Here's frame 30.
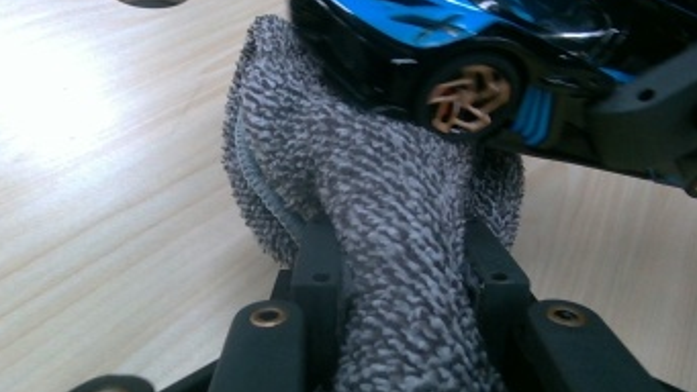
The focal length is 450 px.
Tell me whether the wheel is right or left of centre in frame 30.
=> right
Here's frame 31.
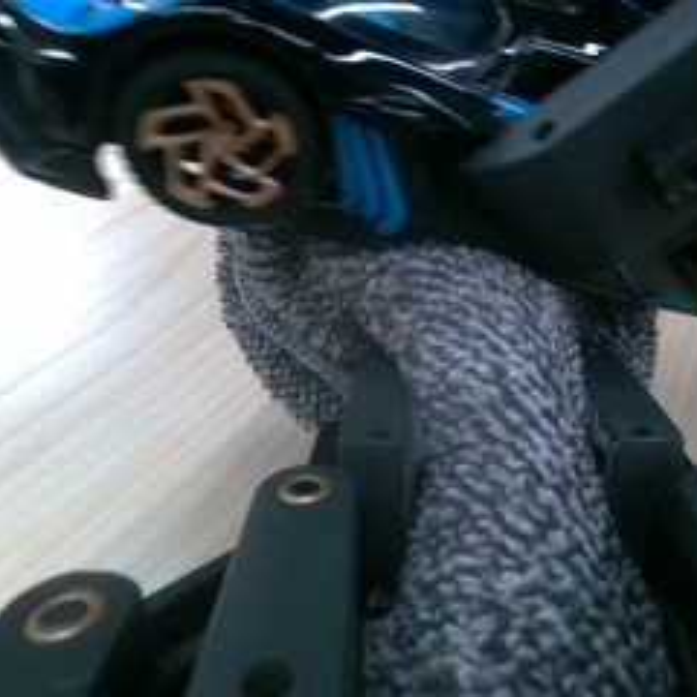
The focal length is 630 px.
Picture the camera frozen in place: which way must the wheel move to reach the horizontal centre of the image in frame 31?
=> right
